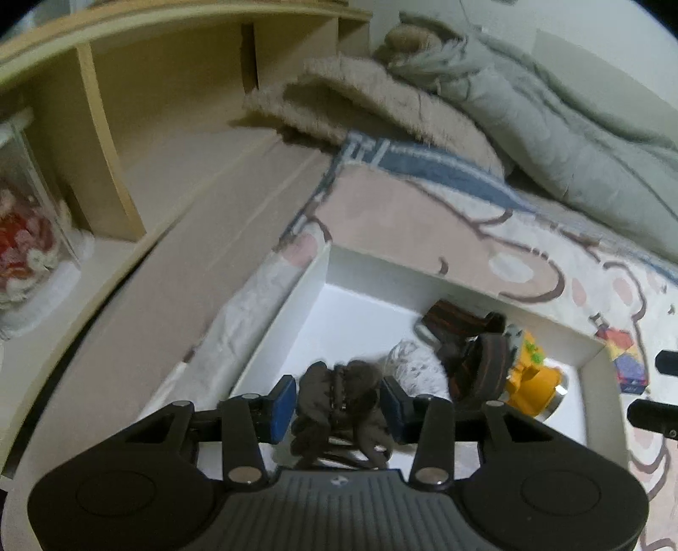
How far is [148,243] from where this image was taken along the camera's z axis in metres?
0.33

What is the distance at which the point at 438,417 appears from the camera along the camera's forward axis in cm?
8.6

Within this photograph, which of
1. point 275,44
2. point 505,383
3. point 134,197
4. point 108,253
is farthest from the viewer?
point 275,44

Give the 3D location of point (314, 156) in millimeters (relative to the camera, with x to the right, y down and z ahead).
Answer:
(-43, -273, 518)

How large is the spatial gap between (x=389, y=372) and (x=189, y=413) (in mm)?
159

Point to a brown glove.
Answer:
(334, 407)

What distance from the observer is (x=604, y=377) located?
0.23m

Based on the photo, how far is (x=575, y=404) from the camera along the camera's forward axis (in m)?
0.25

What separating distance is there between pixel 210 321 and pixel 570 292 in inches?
17.32

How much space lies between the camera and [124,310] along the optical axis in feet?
0.93

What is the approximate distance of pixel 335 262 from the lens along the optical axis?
0.958 ft

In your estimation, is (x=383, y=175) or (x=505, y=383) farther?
(x=383, y=175)

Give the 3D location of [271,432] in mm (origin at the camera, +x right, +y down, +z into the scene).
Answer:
(-23, 42, 100)

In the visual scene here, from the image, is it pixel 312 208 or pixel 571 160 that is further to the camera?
pixel 571 160

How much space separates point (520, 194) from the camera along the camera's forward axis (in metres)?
0.54

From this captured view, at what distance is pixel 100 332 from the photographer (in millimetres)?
266

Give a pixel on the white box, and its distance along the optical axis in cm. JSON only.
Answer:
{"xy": [315, 276], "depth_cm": 27.6}

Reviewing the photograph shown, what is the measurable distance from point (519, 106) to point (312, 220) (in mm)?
468

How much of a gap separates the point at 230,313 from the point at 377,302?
13.5cm
